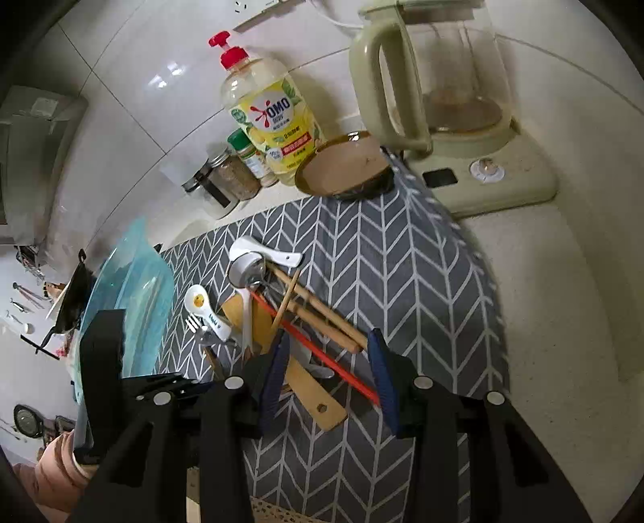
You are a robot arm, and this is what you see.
- the spot at (259, 199) z distance from camera: 0.396 m.
- the spot at (162, 177) or the spot at (134, 221) nearer camera: The spot at (162, 177).
- the spot at (399, 99) depth from viewpoint: 0.179 m.
- true distance the spot at (162, 177) to the spot at (317, 246): 0.445 m.
